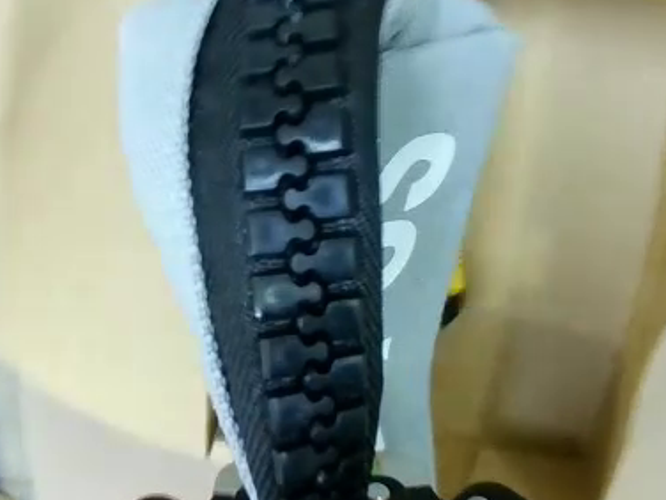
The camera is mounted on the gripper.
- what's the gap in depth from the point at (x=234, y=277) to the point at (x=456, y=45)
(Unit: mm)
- My estimate is 33 mm.
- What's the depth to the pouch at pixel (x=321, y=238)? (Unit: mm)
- The depth is 79 mm.
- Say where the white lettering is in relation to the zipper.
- The white lettering is on the grey fabric to the right of the zipper.
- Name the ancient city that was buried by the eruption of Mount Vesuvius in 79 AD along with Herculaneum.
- Pompeii
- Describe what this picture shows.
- A close-up shows a grey fabric item, possibly a pouch, with a chunky black zipper and white lettering, against a blurry tan background.
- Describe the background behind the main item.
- Blurry tan surfaces, like cardboard
